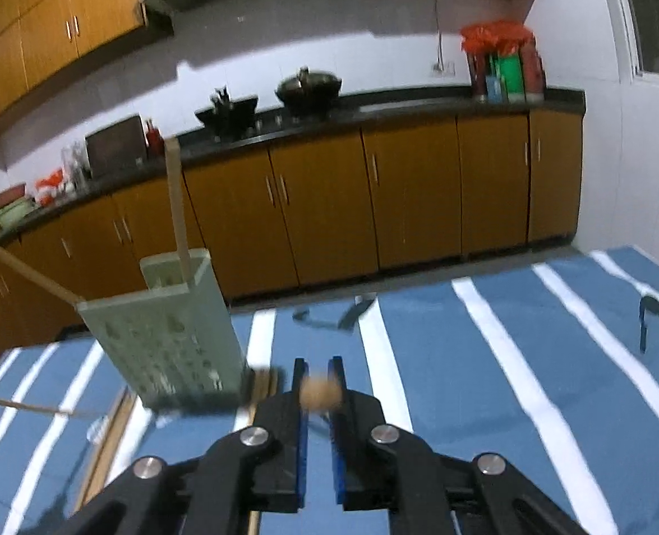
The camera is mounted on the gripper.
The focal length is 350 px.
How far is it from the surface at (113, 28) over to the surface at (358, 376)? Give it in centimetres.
184.7 centimetres.
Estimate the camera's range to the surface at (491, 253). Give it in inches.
65.9 inches.
